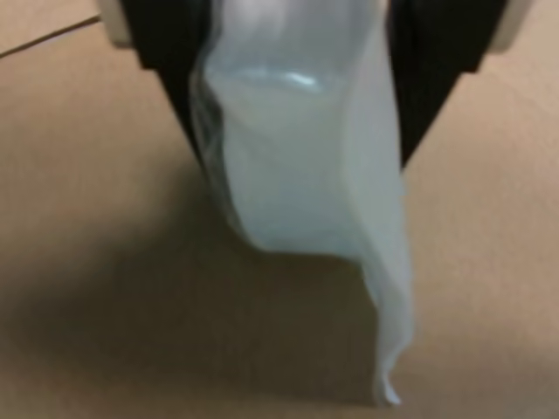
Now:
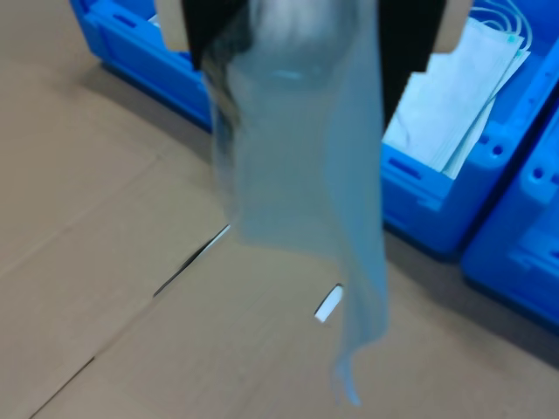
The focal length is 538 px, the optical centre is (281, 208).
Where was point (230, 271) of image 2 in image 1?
out of view
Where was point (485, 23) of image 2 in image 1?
out of view
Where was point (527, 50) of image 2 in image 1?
out of view
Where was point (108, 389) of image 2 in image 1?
out of view
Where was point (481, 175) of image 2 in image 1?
out of view
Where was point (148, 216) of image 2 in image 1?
out of view
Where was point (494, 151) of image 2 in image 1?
out of view
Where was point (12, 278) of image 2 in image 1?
out of view
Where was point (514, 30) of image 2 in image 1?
out of view
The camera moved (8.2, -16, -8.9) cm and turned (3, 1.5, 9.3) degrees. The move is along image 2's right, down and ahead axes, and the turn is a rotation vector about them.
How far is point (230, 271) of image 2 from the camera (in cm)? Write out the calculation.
Same point in image 1: out of view, so can't triangulate
Estimated depth ~ 32.3 cm
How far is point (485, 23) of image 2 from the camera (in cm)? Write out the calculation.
Same point in image 1: out of view, so can't triangulate
Estimated depth ~ 44.3 cm
